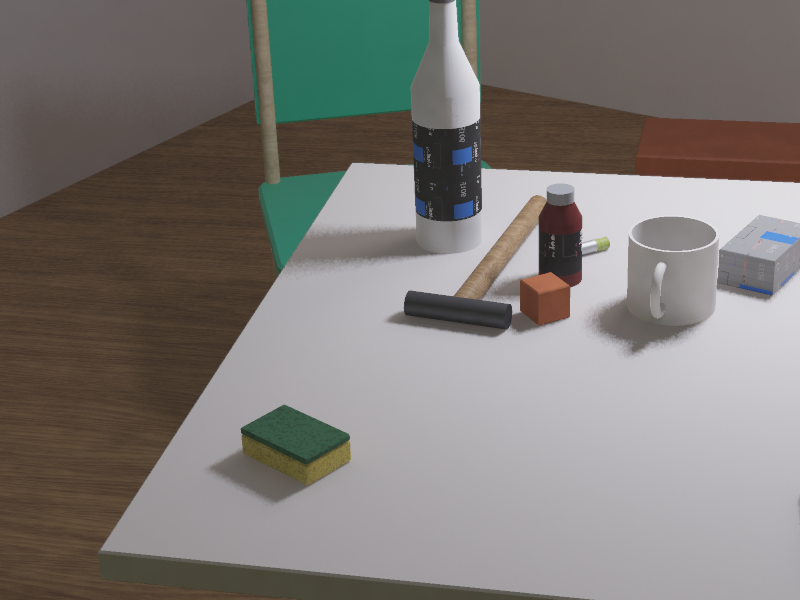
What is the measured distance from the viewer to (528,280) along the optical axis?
5.573ft

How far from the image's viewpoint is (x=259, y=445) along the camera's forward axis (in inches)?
57.61

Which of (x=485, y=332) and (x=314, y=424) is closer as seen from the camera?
(x=314, y=424)

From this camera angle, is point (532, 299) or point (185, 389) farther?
point (185, 389)

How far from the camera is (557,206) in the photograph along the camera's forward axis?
5.681ft

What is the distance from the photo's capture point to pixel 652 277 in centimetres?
163.2

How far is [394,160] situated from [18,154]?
977 millimetres

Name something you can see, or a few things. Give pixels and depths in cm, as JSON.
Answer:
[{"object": "bottle", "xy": [561, 235], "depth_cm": 173.6}, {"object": "box", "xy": [761, 255], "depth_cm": 172.4}]

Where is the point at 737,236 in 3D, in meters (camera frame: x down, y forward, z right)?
(-0.069, 1.769, 0.364)

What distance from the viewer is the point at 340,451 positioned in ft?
4.771

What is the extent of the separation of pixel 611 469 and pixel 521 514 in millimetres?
106

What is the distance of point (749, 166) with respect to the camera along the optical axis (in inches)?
123.25

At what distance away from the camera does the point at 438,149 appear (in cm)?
180.0

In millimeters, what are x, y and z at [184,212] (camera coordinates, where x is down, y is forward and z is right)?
(-220, 4115, -541)

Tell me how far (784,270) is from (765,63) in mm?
2711

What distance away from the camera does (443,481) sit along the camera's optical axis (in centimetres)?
143.4

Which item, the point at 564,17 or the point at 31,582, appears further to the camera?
the point at 564,17

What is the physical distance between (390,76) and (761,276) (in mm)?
1401
